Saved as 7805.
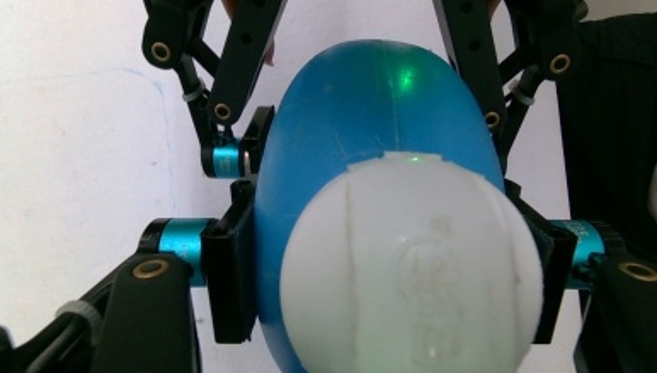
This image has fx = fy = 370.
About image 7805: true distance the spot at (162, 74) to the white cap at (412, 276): 29.0 centimetres
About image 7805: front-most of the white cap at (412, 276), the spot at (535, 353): the white cap at (412, 276)
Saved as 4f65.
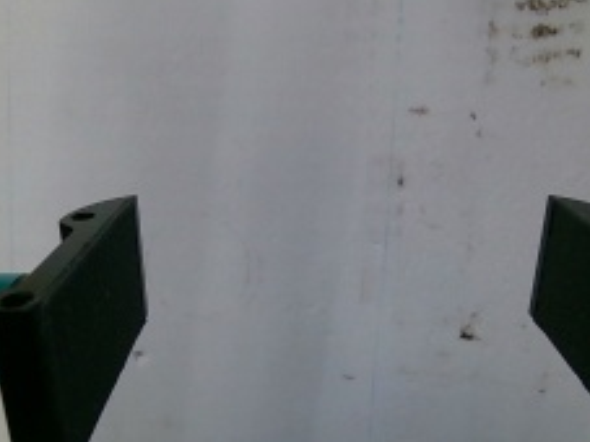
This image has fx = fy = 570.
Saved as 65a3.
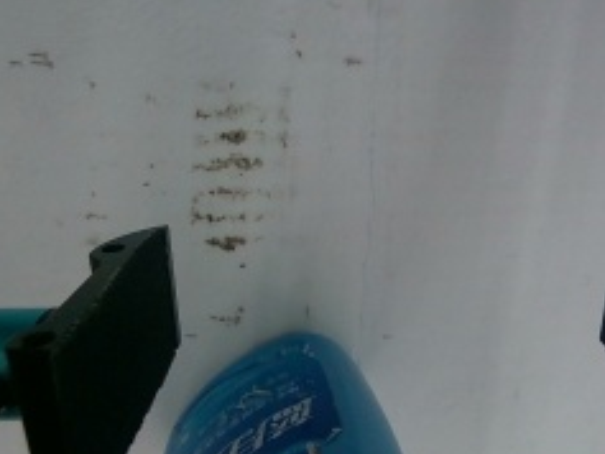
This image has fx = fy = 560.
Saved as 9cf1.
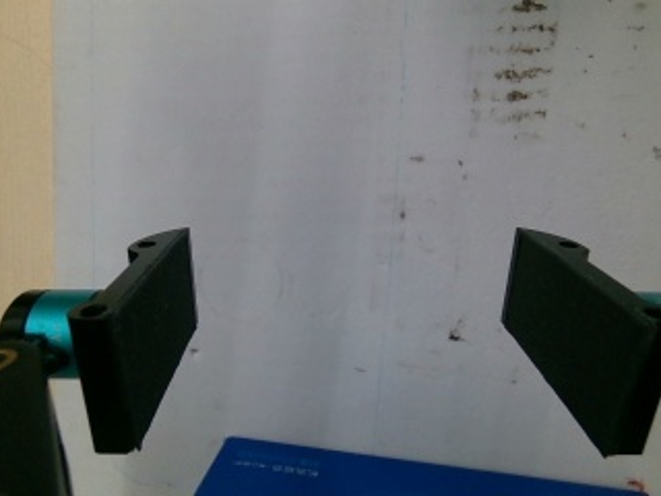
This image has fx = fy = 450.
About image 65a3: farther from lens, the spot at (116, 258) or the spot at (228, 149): the spot at (228, 149)
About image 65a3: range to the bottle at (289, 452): 15.9 centimetres
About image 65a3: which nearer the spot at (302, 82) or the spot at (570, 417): the spot at (302, 82)
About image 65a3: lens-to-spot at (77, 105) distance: 22.4 centimetres
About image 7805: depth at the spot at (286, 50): 28.2 centimetres
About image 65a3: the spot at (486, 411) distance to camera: 26.8 centimetres
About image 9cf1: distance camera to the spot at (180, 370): 27.3 centimetres
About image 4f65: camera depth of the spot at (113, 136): 26.0 centimetres
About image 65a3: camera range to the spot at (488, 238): 25.4 centimetres
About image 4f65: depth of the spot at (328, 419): 26.8 centimetres
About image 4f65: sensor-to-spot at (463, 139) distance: 24.4 centimetres
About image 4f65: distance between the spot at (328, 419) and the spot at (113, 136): 16.7 centimetres
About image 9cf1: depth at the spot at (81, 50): 25.2 centimetres
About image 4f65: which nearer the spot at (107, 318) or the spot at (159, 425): the spot at (107, 318)
